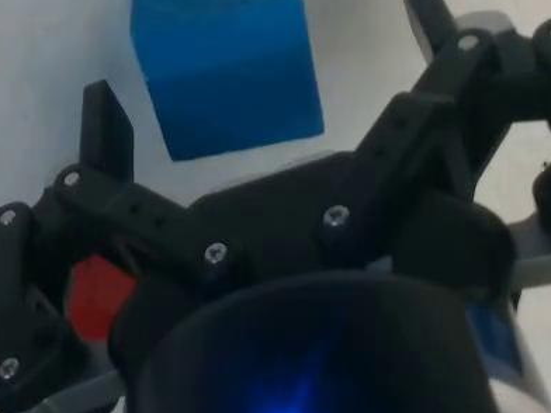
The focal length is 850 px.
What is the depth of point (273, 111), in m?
0.248
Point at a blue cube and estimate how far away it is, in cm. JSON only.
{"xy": [221, 40], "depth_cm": 23.5}
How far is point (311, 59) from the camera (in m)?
0.238
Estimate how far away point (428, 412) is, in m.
0.104
